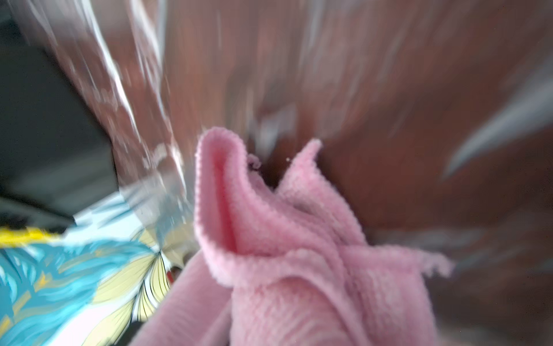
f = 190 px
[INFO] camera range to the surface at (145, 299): 0.59 meters
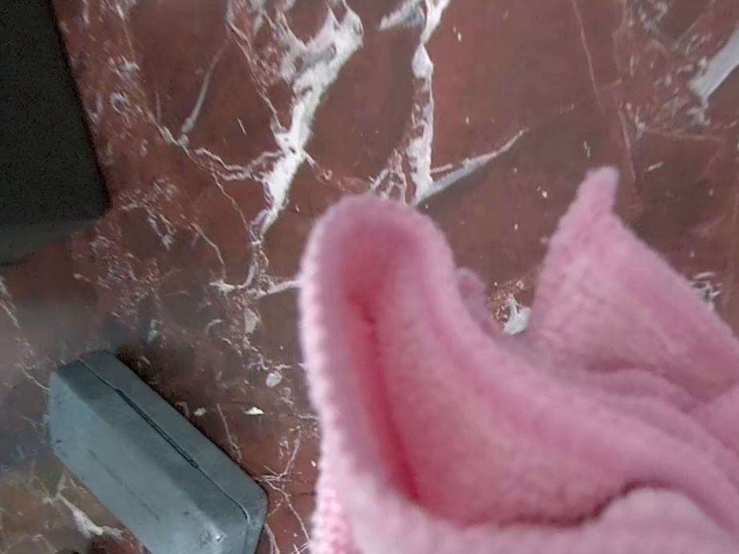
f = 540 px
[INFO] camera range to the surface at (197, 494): 0.33 meters
